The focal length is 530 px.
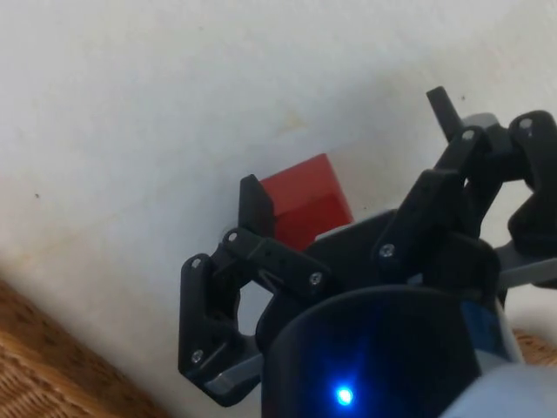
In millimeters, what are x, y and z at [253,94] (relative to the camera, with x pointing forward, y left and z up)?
(302, 15, 71)

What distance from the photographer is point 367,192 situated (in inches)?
13.27

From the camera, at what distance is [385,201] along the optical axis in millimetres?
341

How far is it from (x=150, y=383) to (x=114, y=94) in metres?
0.229

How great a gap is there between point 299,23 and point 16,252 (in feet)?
0.762

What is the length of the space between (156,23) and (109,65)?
36 millimetres

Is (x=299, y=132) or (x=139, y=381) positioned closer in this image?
(x=299, y=132)

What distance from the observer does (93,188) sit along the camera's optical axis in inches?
12.91

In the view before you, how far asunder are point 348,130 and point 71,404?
239 millimetres

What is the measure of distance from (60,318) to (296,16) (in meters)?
0.260

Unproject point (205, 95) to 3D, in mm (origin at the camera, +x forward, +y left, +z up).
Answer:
(302, 42, 70)

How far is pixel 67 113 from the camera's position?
304 millimetres

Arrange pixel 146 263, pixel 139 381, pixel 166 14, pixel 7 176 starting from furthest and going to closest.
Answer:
1. pixel 139 381
2. pixel 146 263
3. pixel 7 176
4. pixel 166 14

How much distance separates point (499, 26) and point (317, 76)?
3.97 inches

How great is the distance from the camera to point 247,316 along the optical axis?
15.16 inches

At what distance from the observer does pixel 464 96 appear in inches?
12.12

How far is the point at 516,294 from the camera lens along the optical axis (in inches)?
15.12

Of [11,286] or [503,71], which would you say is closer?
[503,71]

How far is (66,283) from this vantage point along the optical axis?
363 millimetres

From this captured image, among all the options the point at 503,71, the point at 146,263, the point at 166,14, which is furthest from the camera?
the point at 146,263

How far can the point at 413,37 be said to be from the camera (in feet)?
0.951

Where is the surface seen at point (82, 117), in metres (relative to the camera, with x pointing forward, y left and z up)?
(0.305, 0.113, 0.058)

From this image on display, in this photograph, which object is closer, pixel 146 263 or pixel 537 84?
pixel 537 84
